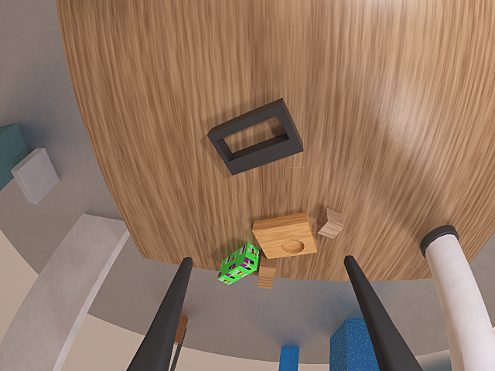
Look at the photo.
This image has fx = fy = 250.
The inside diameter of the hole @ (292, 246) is 42 millimetres.
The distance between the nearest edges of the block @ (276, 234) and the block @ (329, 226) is 12 millimetres.
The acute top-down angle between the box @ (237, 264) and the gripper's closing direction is 52°.
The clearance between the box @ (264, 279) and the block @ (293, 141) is 206 millimetres.
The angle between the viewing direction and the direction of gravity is 39°.
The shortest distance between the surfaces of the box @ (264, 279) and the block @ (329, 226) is 122 millimetres.
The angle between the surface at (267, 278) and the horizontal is 0°.
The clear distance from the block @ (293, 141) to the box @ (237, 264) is 177 millimetres.
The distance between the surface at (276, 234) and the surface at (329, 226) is 92 millimetres.
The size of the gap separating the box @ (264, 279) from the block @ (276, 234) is 8 millimetres.
